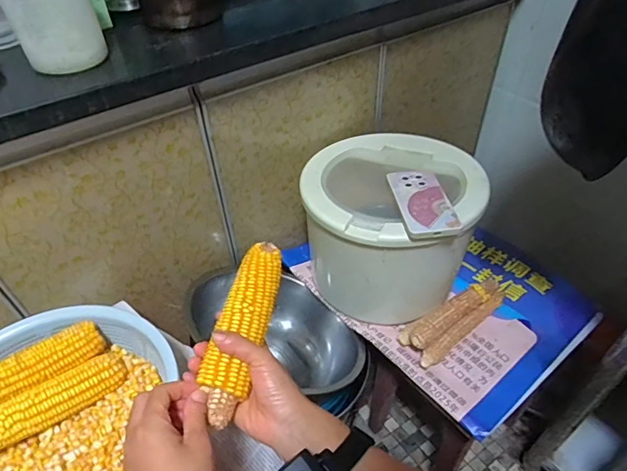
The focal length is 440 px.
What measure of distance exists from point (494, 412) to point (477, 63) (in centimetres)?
70.6

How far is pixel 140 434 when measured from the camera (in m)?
0.34

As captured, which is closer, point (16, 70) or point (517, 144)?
point (16, 70)

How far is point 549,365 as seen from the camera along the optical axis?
698mm

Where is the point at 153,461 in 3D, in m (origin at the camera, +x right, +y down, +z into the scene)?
(-0.124, 0.176, 0.329)

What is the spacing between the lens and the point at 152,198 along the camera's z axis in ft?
2.21

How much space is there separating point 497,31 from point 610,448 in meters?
0.86

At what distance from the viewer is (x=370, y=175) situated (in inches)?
31.01

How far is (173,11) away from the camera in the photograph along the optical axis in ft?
2.09

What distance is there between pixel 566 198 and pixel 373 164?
0.57 m

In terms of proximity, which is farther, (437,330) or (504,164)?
(504,164)

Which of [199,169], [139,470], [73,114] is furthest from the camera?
[199,169]

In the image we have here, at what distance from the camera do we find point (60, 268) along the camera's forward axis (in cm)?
64.4

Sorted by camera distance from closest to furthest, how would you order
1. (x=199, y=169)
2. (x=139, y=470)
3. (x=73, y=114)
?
(x=139, y=470)
(x=73, y=114)
(x=199, y=169)

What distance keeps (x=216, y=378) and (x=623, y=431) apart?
873 mm

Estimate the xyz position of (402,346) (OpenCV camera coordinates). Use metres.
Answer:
(0.146, 0.184, 0.713)

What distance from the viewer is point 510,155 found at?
3.663ft

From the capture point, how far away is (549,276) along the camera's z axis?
0.83 m

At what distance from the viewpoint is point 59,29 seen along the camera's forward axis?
20.85 inches

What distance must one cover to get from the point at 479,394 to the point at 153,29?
0.72 m

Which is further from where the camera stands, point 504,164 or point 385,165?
point 504,164

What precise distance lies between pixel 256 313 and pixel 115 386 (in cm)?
22.9

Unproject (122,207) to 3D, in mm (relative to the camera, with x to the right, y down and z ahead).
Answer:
(-280, -38, 653)
